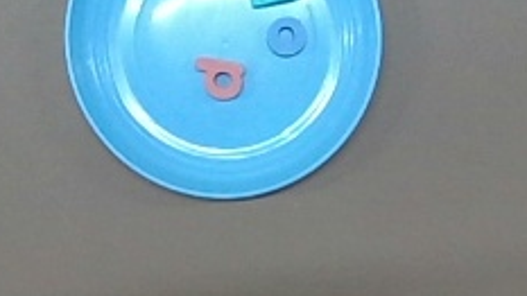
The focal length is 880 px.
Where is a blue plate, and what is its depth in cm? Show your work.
Location: (148, 123)
Edges: (64, 39), (383, 39)
Size in pixels = 383 - 64 = 319 px
Actual size: about 19.9 cm
Distance from the camera = focal length * actual size / size in pixels = 880 * 19.9 / 319 = 54.9 cm
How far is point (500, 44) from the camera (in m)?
0.571
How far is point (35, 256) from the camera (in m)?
0.590
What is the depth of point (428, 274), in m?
0.592
